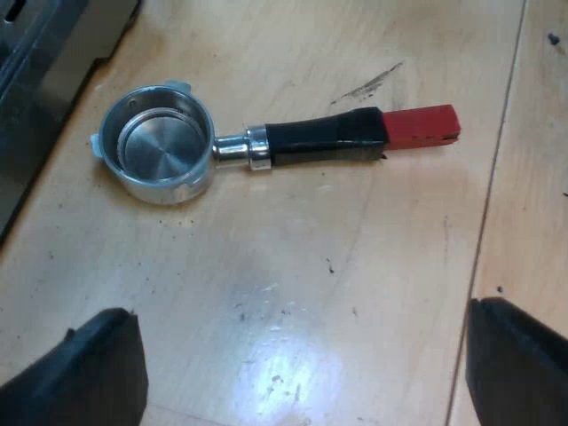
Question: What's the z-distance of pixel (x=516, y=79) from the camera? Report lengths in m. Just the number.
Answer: 0.380

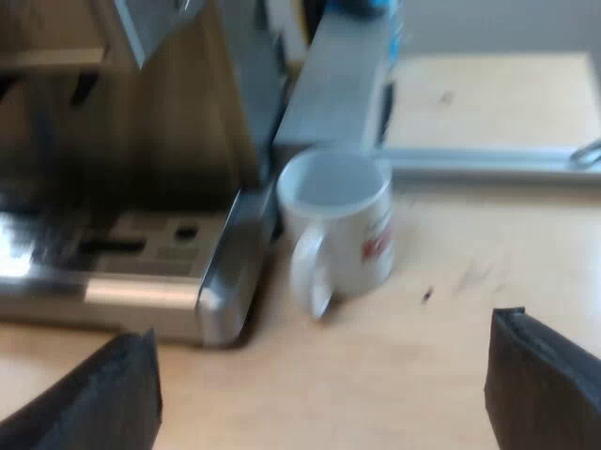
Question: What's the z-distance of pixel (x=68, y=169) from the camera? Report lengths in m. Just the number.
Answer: 0.511

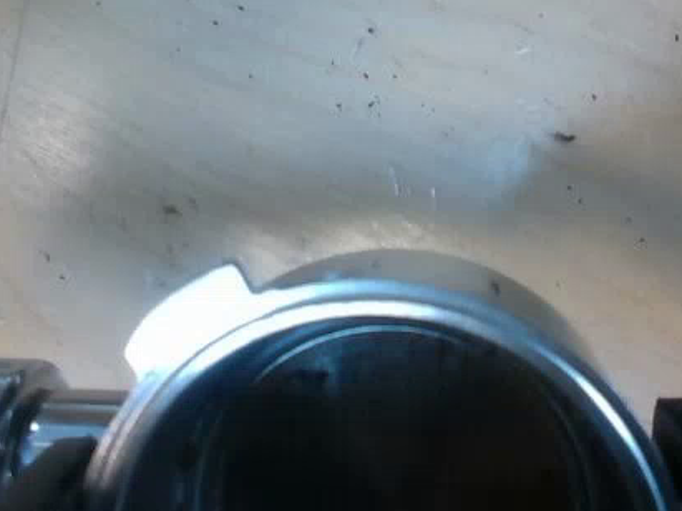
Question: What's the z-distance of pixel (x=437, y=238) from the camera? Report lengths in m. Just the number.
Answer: 0.248

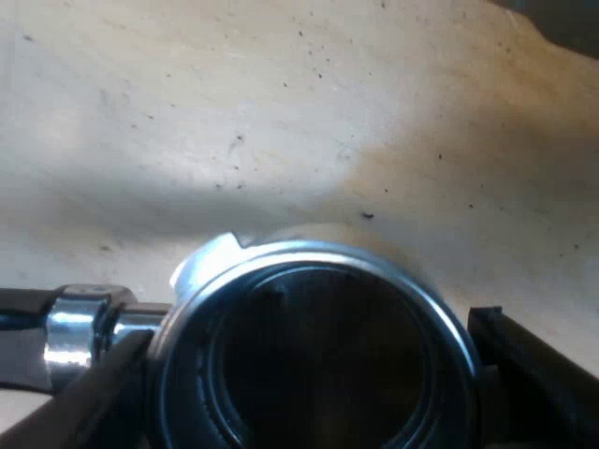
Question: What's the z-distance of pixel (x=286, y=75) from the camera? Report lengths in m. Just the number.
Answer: 0.196

